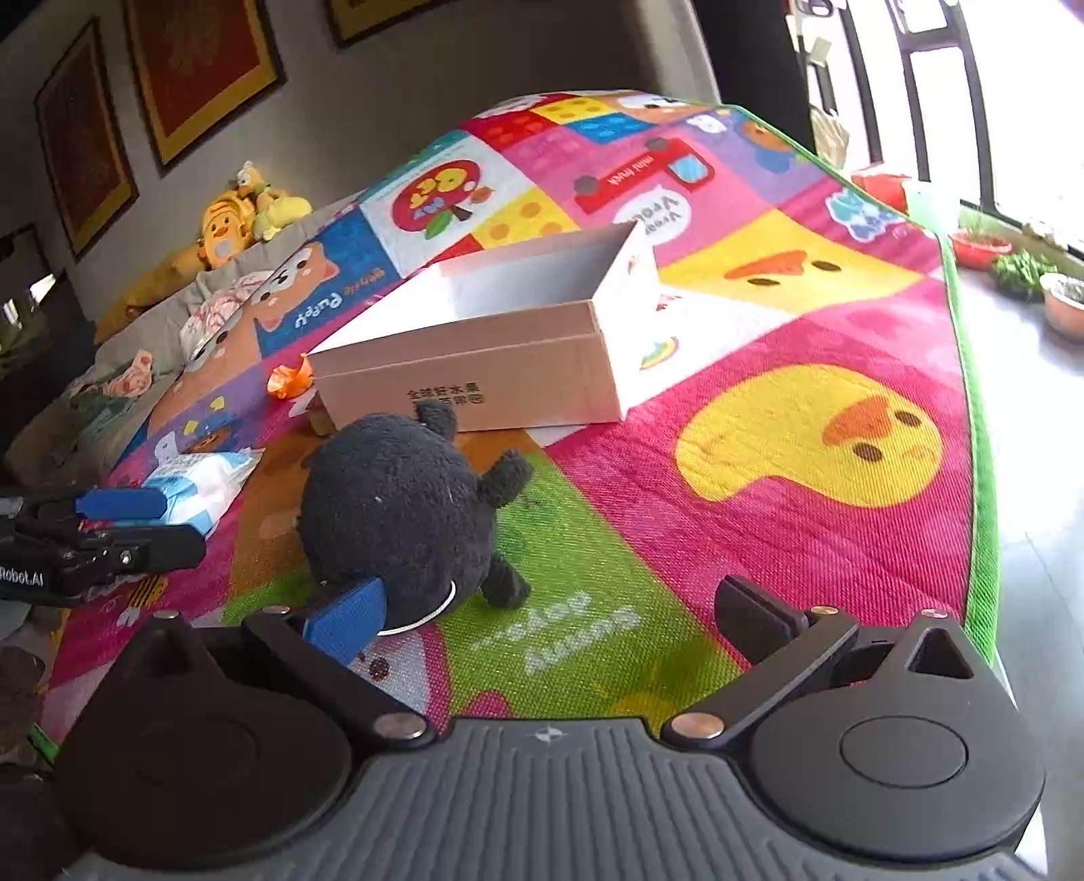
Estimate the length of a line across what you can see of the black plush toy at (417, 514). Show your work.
Physical size ≈ 6.7 cm
Edge pixels: (400, 414), (434, 612)
Apparent size = √((434 − 400)² + (612 − 414)²) = 201 px
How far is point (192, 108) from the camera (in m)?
1.153
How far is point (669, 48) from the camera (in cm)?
60.4
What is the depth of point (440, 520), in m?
0.155
